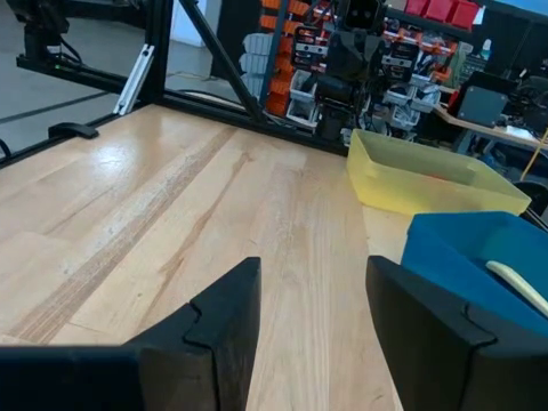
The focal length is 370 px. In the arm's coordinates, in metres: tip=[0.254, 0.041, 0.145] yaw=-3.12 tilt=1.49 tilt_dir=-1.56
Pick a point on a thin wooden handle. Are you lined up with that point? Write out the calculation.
Thin wooden handle: pixel (505, 272)
Where the gripper would land, going straight down: below the picture
Error right in the picture ~ 0.298 m
Error up in the picture ~ 0.277 m
Picture right, in the arm's axes = (cos(yaw), sin(yaw)) = (cos(-3.12), sin(-3.12)) = (-1.000, -0.022)
Picture up, in the arm's axes = (-sin(yaw), cos(yaw)) = (0.022, -1.000)
Move = error right * picture right + error up * picture up = 0.298 * (-1.000, -0.022) + 0.277 * (0.022, -1.000) = (-0.292, -0.284) m
Goal = tip + move = (0.254, 0.041) + (-0.292, -0.284) = (-0.038, -0.243) m
Length of the move = sqrt((-0.292)**2 + (-0.284)**2) = 0.407 m
Lined up (within 0.02 m)? 0.407 >= 0.02, so no
